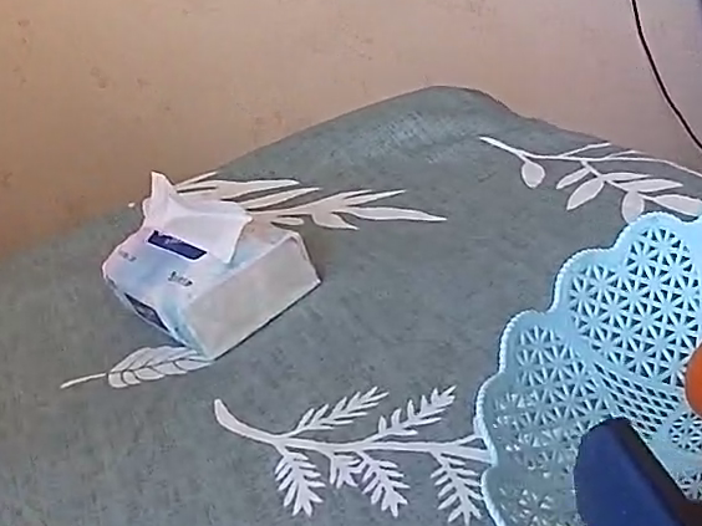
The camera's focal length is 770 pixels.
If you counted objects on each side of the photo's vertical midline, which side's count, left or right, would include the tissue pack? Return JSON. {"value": "left"}
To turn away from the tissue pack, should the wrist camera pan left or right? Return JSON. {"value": "right"}
